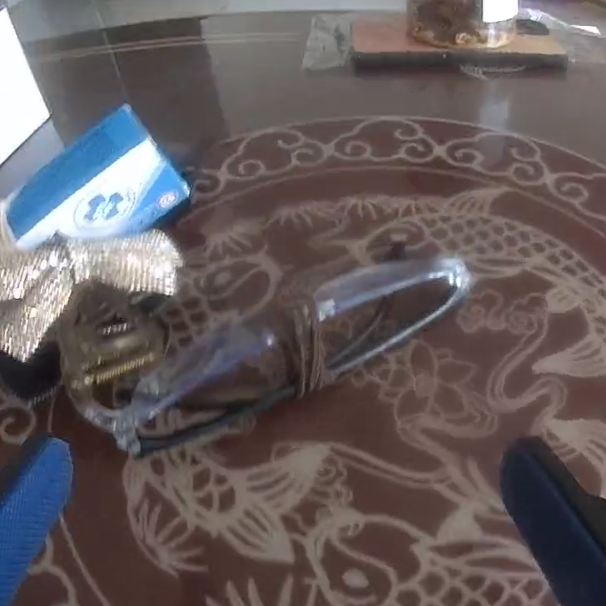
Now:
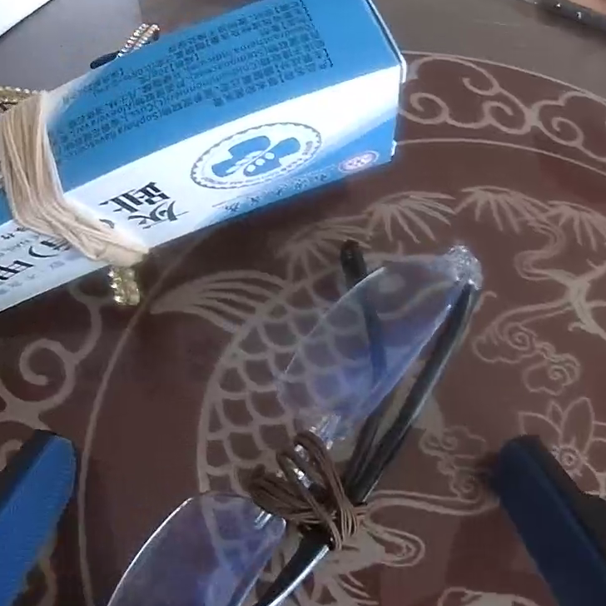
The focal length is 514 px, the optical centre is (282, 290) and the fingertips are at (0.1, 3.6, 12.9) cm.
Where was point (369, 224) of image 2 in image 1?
[208, 249]
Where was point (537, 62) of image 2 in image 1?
[341, 110]
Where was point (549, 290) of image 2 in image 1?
[336, 253]
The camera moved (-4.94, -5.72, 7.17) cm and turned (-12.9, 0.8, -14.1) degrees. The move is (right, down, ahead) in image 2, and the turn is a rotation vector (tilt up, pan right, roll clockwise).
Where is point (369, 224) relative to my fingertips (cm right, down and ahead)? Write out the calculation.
Match in image 1: (208, 249)
Lens distortion: small
Without the rotation = (208, 249) rotated by (12.9, -0.8, 14.1) degrees = (224, 110)
Shift in x = 224 - 369 = -145 px
Pixels from centre = 224 - 282 = -58 px
Depth = (focal length · move right - pixels from centre · move ahead) / shift = (514 · (-4.94) - (-58) · 7.17) / (-145) = (-2539.16 - (-415.86)) / (-145) = -2123.3 / (-145) = 14.6 cm
Right of the camera = (x - centre x) · depth / focal length = (369 - 282) · 14.6 / 514 = 2.5 cm
Down from the camera = (y - centre y) · depth / focal length = (224 - 290) · 14.6 / 514 = -1.9 cm
From the fingertips = (right, down, depth) - fingertips = (2.5, -1.9, 14.6) - (0.1, 3.6, 12.9) = (2.4, -5.5, 1.7) cm
Would the fingertips close on that exact spot? no
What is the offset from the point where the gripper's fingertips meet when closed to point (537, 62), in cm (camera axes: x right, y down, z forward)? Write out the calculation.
Match in image 1: (341, 110)
Lens distortion: too large to triangulate
Depth by eye ≈ 19.1 cm
Right of the camera ≈ 11.3 cm
Down from the camera ≈ -10.1 cm
From the fingertips = (right, down, depth) - fingertips = (11.3, -10.1, 19.1) - (0.1, 3.6, 12.9) = (11.2, -13.7, 6.2) cm
Would the fingertips close on that exact spot? no
